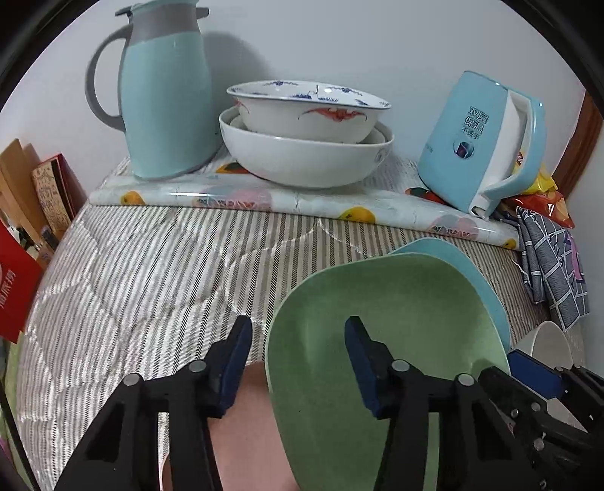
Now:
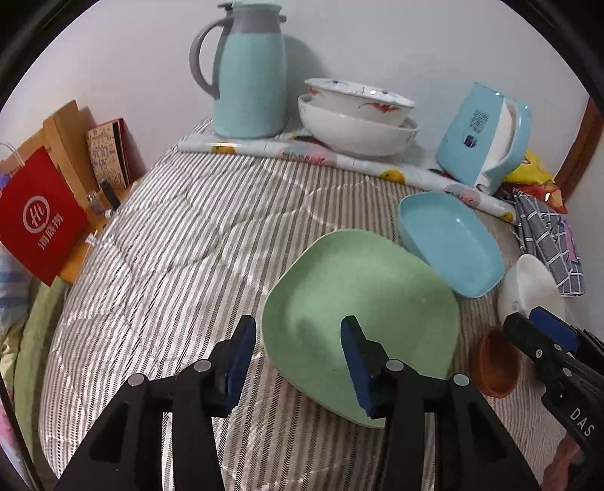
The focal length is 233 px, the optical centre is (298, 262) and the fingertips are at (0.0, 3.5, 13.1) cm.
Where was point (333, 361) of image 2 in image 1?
out of view
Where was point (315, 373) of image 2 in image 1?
out of view
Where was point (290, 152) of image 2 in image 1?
[207, 198]
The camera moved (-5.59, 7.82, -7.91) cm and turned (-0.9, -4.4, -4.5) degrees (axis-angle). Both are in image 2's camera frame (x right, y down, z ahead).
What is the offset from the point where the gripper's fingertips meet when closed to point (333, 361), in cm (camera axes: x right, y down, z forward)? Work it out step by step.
Same point in image 1: out of view, so can't triangulate
Depth ≈ 15.6 cm
Right of the camera ≈ 2.6 cm
Down from the camera ≈ 7.1 cm
Offset = (right, down, depth) - fingertips = (2.6, 7.1, 15.6) - (0.0, 3.5, 13.1) = (2.6, 3.6, 2.5) cm
Is that point where the fingertips would close? no
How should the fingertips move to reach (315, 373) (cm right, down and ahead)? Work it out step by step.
Same point in image 1: out of view, so can't triangulate
Depth ≈ 14.5 cm
Right of the camera ≈ 1.2 cm
Down from the camera ≈ 7.5 cm
Offset = (right, down, depth) - fingertips = (1.2, 7.5, 14.5) - (0.0, 3.5, 13.1) = (1.2, 4.0, 1.4) cm
Is that point where the fingertips would close? no
